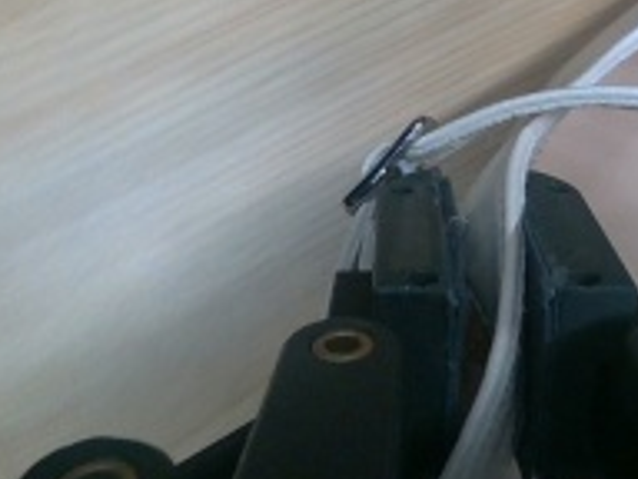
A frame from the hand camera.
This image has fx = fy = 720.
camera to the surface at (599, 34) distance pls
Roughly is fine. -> 0.15m.
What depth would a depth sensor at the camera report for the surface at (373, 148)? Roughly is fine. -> 0.16m.
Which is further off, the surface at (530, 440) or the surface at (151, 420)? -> The surface at (151, 420).
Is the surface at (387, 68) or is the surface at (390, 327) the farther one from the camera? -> The surface at (387, 68).
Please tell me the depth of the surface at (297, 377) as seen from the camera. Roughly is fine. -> 0.07m.
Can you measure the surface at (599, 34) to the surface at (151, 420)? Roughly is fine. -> 0.13m.
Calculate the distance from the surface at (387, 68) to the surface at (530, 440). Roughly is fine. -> 0.10m.
